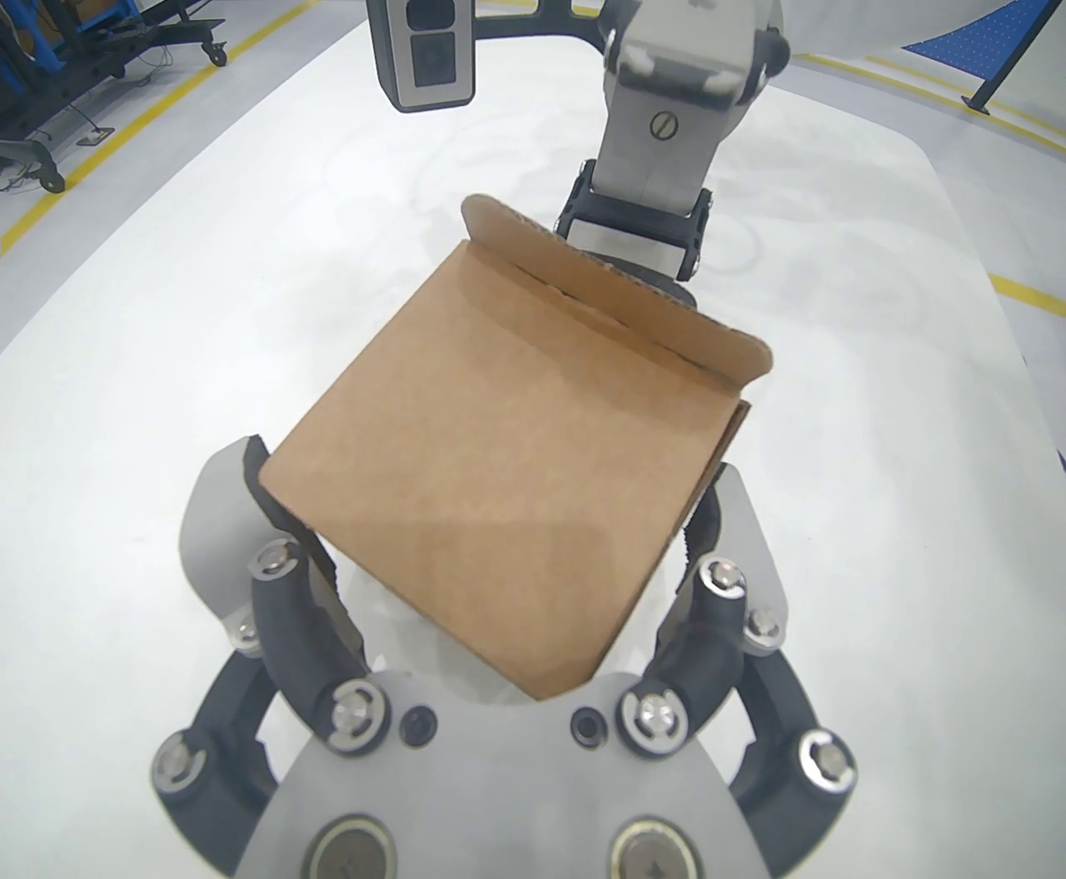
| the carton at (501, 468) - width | 9.0 centimetres |
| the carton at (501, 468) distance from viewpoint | 9.2 centimetres |
